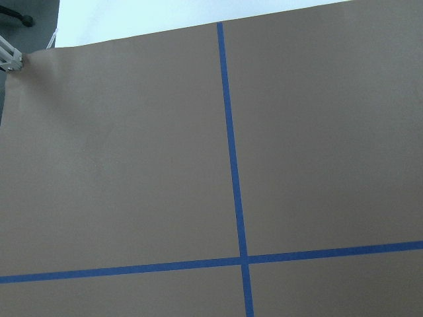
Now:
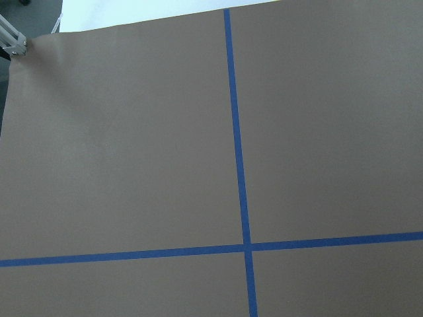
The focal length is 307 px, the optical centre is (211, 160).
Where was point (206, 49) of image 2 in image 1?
[200, 62]
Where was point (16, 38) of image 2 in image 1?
[12, 54]
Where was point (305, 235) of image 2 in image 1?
[301, 247]
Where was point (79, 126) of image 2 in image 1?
[75, 140]
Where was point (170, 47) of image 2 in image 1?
[165, 61]
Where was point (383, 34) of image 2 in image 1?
[374, 45]
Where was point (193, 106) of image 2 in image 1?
[188, 119]
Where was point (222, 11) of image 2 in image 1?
[215, 25]
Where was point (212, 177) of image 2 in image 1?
[208, 189]
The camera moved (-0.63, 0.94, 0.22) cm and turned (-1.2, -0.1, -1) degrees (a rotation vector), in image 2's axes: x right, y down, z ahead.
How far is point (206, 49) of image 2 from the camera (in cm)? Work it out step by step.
Match in image 1: (200, 62)
Lens distortion: small
With the camera's turn undone = (200, 62) rotated by (1.2, 0.1, 1) degrees = (202, 55)
Disparity in y = 55 - 49 = 6 px, too small to triangulate
Depth ~ 51.2 cm
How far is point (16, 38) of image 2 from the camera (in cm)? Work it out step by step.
Match in image 1: (12, 54)
Lens distortion: small
With the camera's turn undone = (12, 54) rotated by (1.2, 0.1, 1) degrees = (13, 43)
Disparity in y = 43 - 38 = 5 px, too small to triangulate
Depth ~ 54.3 cm
